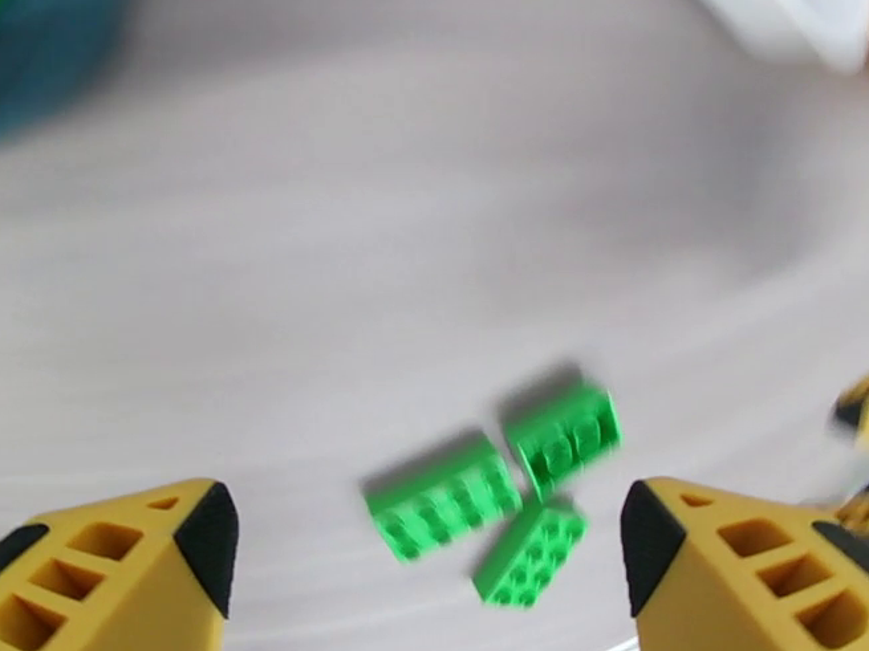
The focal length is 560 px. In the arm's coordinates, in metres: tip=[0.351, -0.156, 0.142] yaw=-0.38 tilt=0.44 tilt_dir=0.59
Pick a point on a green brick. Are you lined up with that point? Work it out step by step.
Green brick: at (433, 508)
Where the gripper would land: (329, 335)
Offset right in the image: about 0.039 m
Offset up in the image: about -0.076 m
Image right, in the arm's axes = (cos(yaw), sin(yaw)) = (cos(-0.38), sin(-0.38)) = (0.929, -0.371)
Image up, in the arm's axes = (-sin(yaw), cos(yaw)) = (0.371, 0.929)
Move = offset right * image right + offset up * image up = 0.039 * (0.929, -0.371) + (-0.076) * (0.371, 0.929) = (0.008, -0.085) m
Goal = tip + move = (0.351, -0.156) + (0.008, -0.085) = (0.359, -0.241) m
Length of the move = sqrt(0.008^2 + (-0.085)^2) = 0.085 m
Lined up (within 0.02 m)? 0.085 >= 0.02, so no
